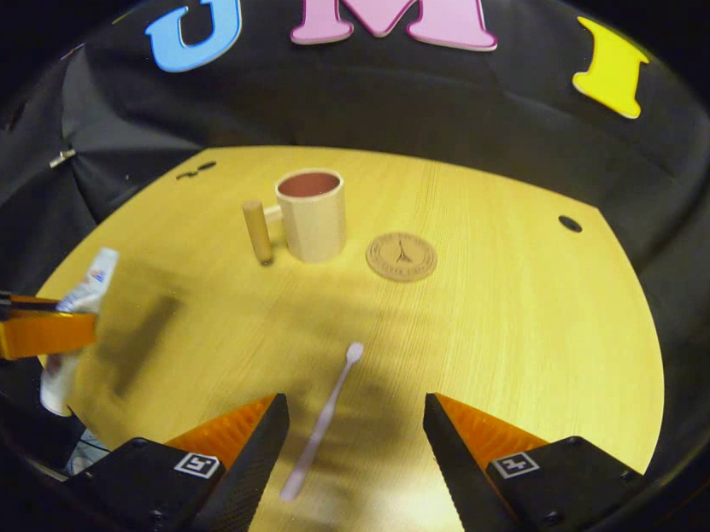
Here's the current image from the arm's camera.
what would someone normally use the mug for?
It's for holding drinks such as coffee or tea.
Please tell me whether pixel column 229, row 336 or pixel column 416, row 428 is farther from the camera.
Pixel column 229, row 336
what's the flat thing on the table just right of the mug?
a round coaster
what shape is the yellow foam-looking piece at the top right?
like a capital letter I
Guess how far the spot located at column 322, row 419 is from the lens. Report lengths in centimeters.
Around 19.5 cm
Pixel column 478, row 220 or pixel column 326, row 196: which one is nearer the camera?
Pixel column 326, row 196
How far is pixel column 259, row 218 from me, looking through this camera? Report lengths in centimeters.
Around 26.9 cm
